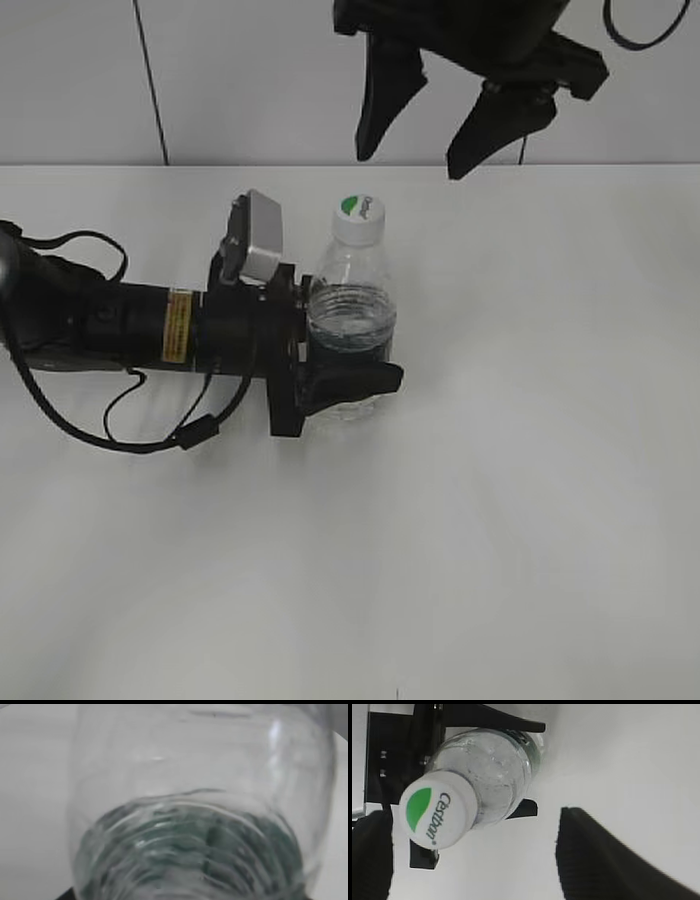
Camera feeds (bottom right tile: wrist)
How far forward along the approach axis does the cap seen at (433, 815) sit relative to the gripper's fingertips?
2.2 cm
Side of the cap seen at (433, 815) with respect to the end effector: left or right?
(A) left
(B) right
(A) left
